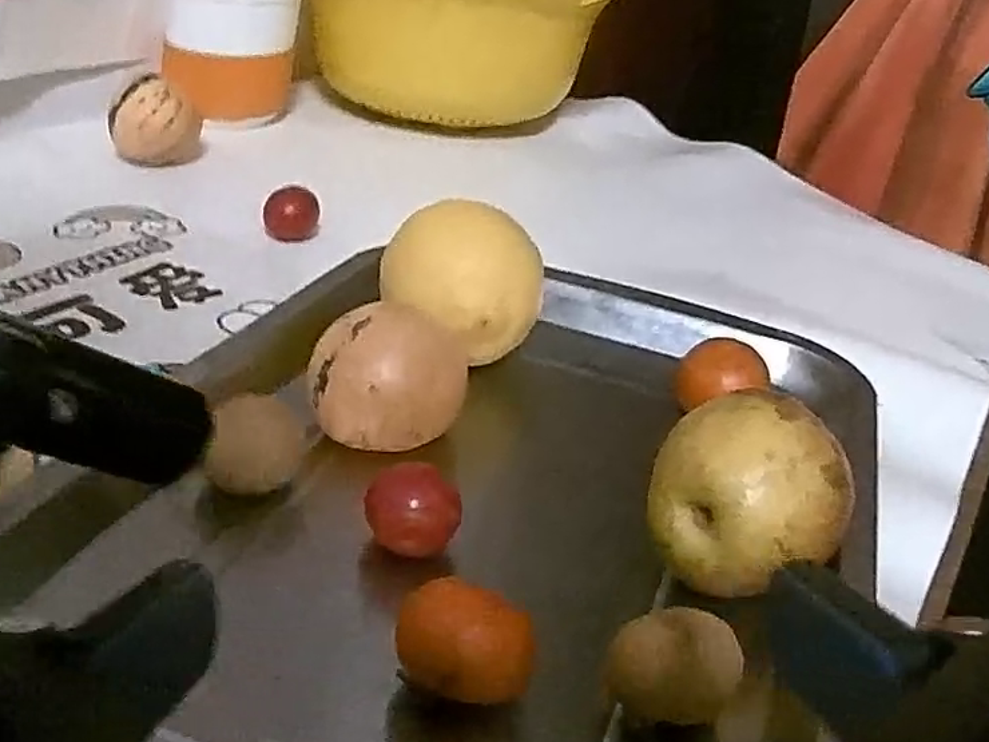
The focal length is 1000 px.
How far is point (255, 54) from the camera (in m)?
0.541
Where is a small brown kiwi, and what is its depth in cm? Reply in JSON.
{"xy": [674, 666], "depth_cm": 19.7}
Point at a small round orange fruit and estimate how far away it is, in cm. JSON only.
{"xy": [467, 639], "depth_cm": 19.6}
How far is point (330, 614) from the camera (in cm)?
22.7
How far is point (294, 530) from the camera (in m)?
0.253
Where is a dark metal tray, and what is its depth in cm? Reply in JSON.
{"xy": [591, 376], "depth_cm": 35.2}
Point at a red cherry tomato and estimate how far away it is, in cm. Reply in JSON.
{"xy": [413, 510], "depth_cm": 24.3}
